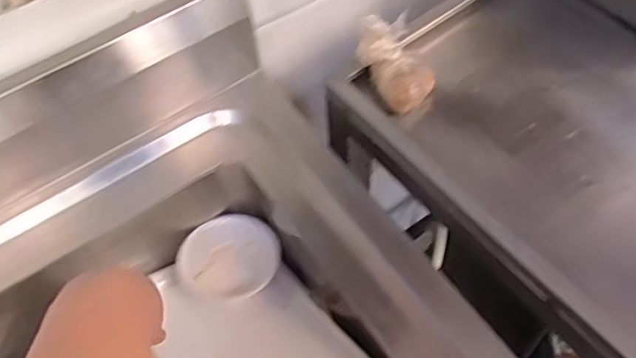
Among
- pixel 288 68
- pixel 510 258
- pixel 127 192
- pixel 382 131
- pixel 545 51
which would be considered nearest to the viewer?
pixel 510 258

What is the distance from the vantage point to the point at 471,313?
51.4cm

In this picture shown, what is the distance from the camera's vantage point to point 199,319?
0.632 meters

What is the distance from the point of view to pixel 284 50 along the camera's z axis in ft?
2.551

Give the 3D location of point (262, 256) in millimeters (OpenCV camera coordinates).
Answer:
(-66, 93, 689)

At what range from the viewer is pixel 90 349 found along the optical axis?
0.341 metres

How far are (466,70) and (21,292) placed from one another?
57.2cm

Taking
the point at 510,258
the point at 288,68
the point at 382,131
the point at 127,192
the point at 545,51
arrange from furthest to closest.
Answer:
1. the point at 288,68
2. the point at 127,192
3. the point at 545,51
4. the point at 382,131
5. the point at 510,258

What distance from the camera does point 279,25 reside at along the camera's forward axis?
754mm

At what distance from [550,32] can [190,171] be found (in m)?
0.439

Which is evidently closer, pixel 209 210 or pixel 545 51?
pixel 545 51

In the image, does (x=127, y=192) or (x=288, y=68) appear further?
(x=288, y=68)

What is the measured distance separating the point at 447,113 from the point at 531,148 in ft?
0.288

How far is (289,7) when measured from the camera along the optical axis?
711 mm

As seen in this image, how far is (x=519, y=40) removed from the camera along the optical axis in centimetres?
62.1

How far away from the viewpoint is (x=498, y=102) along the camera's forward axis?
23.11 inches

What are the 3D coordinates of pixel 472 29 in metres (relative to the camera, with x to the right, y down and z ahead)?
(0.172, -0.167, 0.640)

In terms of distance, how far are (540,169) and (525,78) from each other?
108mm

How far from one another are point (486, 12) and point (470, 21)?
22 mm

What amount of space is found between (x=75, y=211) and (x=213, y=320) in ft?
0.670

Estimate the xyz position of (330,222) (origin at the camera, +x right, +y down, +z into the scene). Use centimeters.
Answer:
(1.2, 4.4, 57.8)

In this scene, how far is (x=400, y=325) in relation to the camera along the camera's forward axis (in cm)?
52.6
